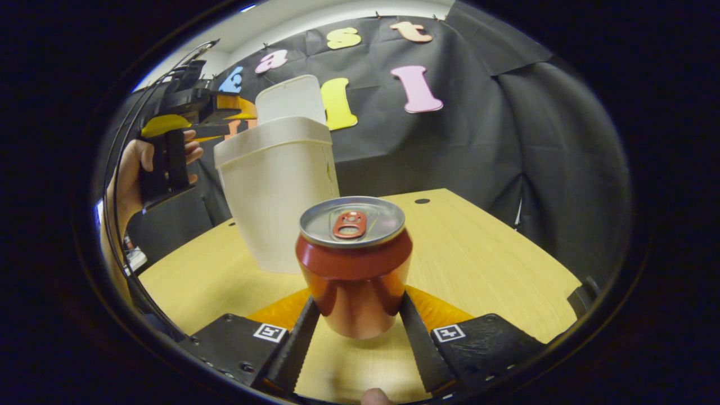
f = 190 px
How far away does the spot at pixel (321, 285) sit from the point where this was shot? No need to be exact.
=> 0.08 meters
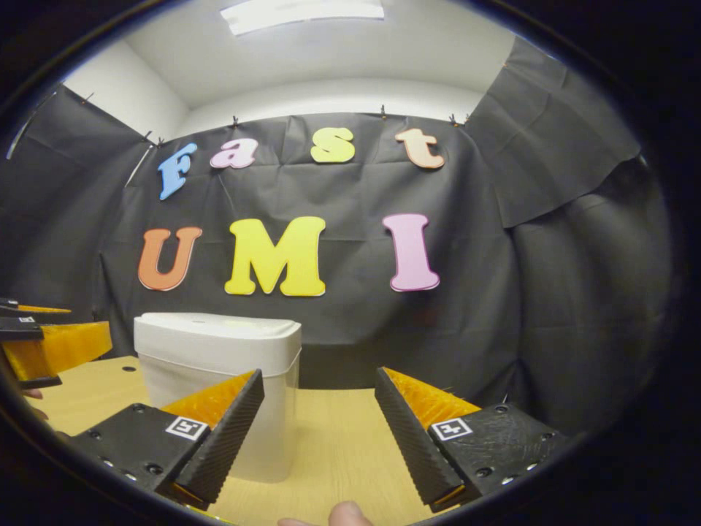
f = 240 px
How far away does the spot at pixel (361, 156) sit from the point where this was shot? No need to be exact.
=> 0.89 meters
